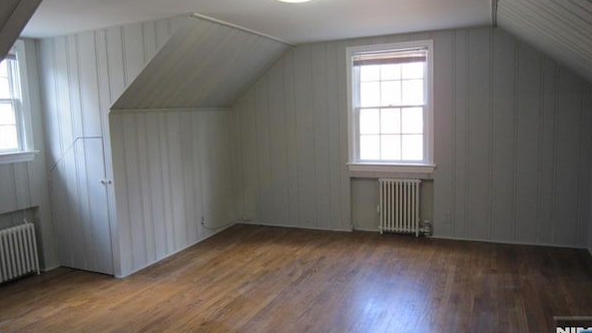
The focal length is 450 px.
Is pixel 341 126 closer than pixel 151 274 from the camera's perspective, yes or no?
No

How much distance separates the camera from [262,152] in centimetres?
602

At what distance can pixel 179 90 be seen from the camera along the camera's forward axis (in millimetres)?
4748

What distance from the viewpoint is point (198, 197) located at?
5413mm

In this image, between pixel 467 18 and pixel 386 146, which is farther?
pixel 386 146

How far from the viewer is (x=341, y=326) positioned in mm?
3174

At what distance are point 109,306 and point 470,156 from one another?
394cm

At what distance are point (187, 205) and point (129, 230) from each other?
0.90 meters

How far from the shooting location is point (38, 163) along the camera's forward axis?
4.55 m

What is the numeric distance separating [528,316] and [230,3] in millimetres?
3226

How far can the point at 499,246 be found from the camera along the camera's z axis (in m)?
4.81

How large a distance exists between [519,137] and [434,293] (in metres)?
2.15

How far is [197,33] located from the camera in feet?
13.5

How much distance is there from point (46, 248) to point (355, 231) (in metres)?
3.49

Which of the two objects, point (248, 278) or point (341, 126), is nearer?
point (248, 278)

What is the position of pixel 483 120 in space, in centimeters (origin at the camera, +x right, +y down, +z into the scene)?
(206, -51, 488)

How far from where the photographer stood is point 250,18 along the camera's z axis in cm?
404

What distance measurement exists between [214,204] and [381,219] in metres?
2.12

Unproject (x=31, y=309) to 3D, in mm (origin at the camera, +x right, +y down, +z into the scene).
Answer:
(-2175, 1178, 3667)

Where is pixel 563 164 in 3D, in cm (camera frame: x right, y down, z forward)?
(278, -3, 461)

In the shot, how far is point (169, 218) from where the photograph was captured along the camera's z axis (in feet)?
16.2
